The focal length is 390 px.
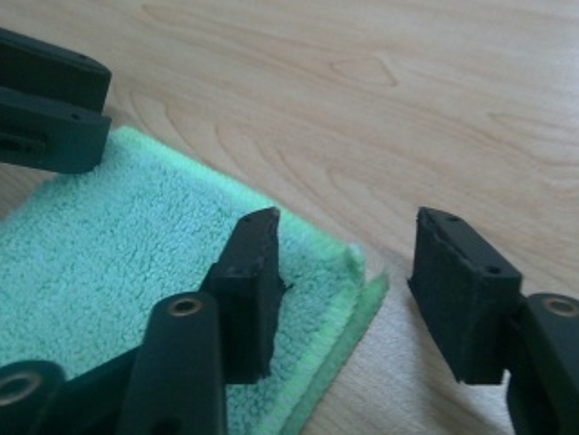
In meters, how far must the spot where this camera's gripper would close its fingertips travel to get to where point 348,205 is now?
0.022

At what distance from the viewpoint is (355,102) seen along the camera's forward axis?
6.07 inches

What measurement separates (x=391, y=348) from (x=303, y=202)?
5.6 cm

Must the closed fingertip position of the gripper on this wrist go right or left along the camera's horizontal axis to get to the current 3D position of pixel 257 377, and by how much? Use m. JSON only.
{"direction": "left", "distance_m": 0.022}

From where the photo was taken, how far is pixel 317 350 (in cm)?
10.6

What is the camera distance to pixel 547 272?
0.106 metres

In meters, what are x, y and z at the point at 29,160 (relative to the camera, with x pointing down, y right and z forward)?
(-0.019, -0.087, 0.137)

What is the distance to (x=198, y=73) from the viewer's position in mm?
183

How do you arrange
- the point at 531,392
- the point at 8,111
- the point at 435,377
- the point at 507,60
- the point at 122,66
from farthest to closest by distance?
the point at 122,66 > the point at 507,60 > the point at 8,111 > the point at 435,377 > the point at 531,392

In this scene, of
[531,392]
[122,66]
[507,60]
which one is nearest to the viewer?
[531,392]

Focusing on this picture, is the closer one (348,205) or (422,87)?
(348,205)

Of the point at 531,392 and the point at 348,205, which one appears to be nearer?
the point at 531,392

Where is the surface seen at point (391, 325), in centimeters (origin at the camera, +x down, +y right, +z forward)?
(3.0, 2.9, 10.8)

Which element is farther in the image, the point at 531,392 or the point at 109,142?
the point at 109,142

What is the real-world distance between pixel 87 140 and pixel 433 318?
0.126 m

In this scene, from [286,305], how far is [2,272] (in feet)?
0.342

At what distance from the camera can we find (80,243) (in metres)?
0.139

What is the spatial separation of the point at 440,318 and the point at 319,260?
0.033m

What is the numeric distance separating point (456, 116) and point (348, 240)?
0.208 feet

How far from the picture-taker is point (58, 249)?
0.456 ft

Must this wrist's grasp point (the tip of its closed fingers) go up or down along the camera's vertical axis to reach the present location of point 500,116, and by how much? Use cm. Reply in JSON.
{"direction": "up", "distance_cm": 4.3}

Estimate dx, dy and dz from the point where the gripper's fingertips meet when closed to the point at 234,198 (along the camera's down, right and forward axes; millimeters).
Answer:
(-12, -33, 11)

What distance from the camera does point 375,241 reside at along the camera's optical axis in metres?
0.122

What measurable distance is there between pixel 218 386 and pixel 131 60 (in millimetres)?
191

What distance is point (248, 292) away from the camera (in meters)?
0.069

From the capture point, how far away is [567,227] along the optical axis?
0.112 meters

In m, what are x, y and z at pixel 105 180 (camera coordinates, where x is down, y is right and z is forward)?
(-0.014, -0.068, 0.150)
